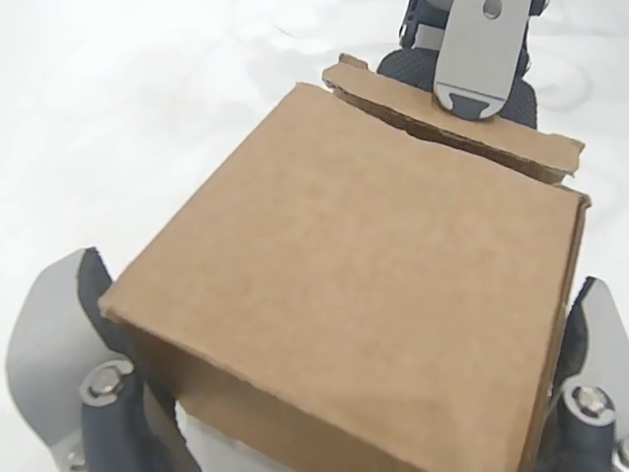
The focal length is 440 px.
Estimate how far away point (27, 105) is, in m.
0.216
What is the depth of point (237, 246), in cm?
8.9
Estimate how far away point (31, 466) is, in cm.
12.9
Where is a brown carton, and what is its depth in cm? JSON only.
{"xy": [300, 335], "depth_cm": 8.5}
